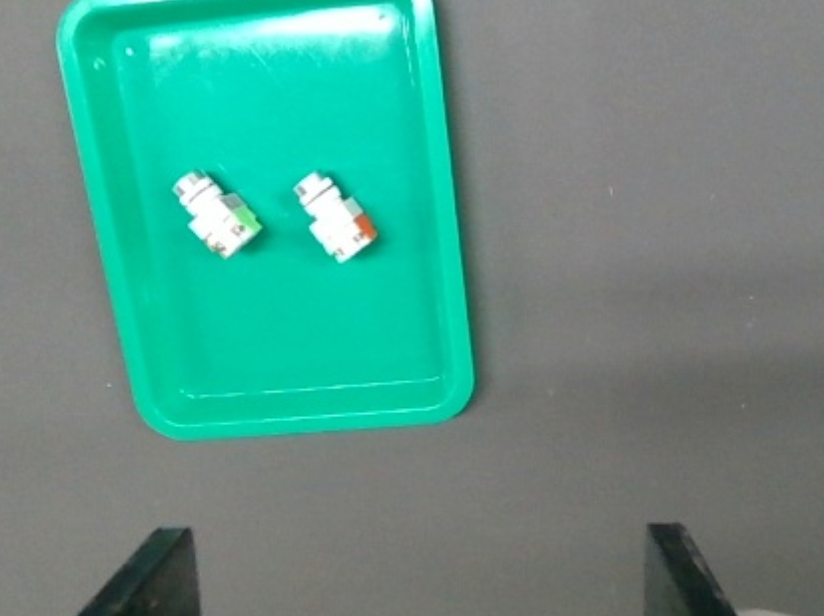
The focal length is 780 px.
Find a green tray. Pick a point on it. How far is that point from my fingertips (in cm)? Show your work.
Where the fingertips would meet: pixel (424, 577), depth: about 16.4 cm
Green tray: pixel (256, 78), depth: about 55.5 cm
Ahead = object depth - fingertip depth = 55.5 - 16.4 = 39.1 cm
Right of the fingertips: about -14.5 cm
Down from the fingertips: about -21.1 cm
Total distance = sqrt(ahead^2 + right^2 + down^2) = sqrt(39.1^2 + (-14.5)^2 + (-21.1)^2) = 46.7 cm
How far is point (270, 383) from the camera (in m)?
0.613
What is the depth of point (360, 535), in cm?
64.4
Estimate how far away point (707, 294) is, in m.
0.575
